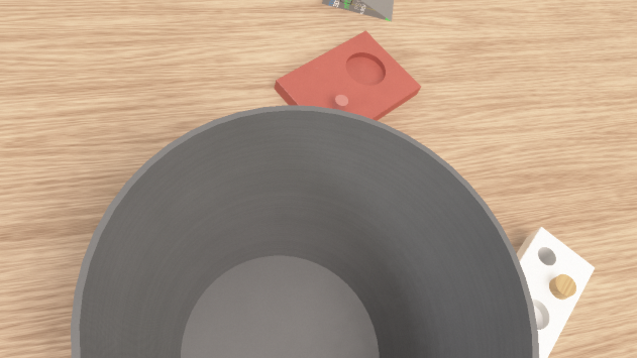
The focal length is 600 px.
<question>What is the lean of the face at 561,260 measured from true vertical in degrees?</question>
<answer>89 deg.</answer>
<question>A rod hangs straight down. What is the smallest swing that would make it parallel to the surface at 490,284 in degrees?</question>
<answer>19 deg.</answer>
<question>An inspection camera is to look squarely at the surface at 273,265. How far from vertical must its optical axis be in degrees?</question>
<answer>0 deg.</answer>
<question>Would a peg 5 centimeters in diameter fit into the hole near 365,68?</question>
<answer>No.</answer>
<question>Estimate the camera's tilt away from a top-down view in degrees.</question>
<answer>30 deg.</answer>
